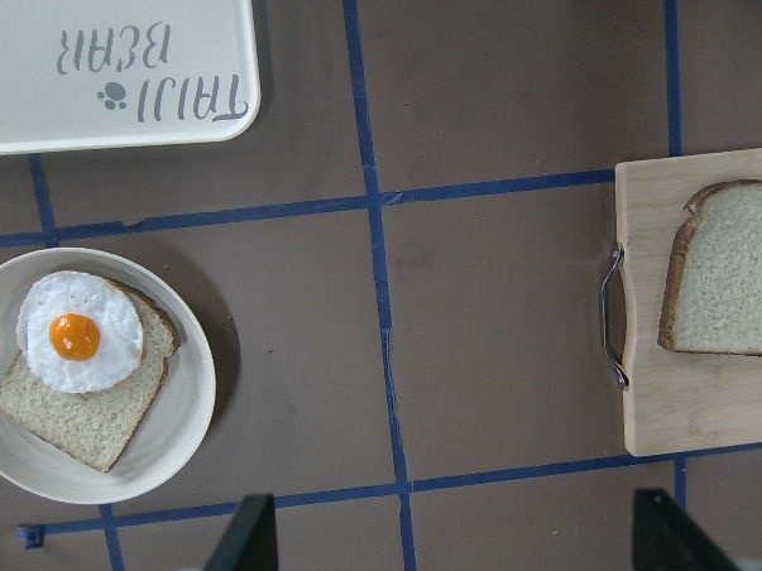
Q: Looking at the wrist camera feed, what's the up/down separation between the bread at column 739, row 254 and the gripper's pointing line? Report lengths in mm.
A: up 55 mm
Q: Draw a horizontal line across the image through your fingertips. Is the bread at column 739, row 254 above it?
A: yes
